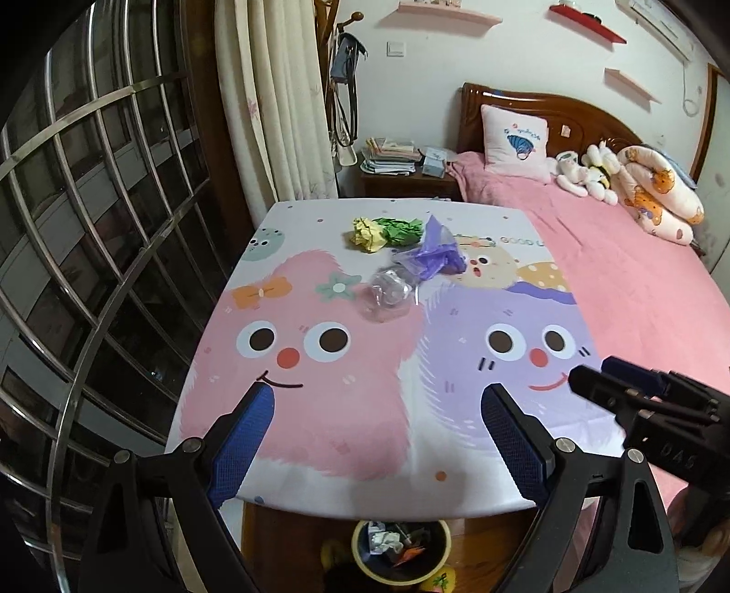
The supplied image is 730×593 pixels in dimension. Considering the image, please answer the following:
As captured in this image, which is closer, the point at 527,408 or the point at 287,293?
the point at 527,408

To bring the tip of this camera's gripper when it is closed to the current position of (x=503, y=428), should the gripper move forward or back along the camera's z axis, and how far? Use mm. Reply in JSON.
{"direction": "back", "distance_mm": 39}

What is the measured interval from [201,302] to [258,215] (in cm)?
33.4

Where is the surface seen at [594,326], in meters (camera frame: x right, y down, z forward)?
(0.579, 0.034, 0.588)

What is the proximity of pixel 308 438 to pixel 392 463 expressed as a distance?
10.9cm

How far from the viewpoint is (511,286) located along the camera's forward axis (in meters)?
0.482

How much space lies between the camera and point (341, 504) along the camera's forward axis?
269 millimetres

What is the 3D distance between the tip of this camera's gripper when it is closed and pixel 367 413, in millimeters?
232

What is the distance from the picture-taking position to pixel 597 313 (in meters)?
0.616

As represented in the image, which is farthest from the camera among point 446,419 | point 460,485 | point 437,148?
point 437,148

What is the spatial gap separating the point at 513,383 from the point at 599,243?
3.040 ft

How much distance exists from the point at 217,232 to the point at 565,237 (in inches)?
48.60

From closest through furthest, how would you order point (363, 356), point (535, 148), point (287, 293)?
point (363, 356) → point (287, 293) → point (535, 148)

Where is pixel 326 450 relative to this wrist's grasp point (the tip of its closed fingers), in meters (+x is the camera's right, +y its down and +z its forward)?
(-0.061, 0.132, 0.181)

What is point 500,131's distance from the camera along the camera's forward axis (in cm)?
107.2

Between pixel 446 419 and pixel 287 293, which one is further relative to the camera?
pixel 287 293

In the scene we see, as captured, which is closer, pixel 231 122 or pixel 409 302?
pixel 409 302

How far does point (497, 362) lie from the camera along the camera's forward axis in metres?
0.384

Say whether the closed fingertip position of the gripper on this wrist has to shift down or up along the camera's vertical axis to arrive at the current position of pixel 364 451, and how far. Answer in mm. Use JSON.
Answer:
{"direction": "down", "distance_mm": 131}

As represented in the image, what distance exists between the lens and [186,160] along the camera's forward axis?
23.84 inches

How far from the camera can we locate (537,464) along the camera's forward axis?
6.7 cm

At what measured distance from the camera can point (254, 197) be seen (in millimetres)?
770

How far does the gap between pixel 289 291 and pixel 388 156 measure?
1.031 metres

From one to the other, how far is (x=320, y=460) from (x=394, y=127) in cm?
159.3

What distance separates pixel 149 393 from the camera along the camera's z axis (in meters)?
0.513

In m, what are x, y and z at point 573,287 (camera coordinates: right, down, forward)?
(0.573, -0.077, 0.675)

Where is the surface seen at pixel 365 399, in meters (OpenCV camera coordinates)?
(-0.015, 0.112, 0.356)
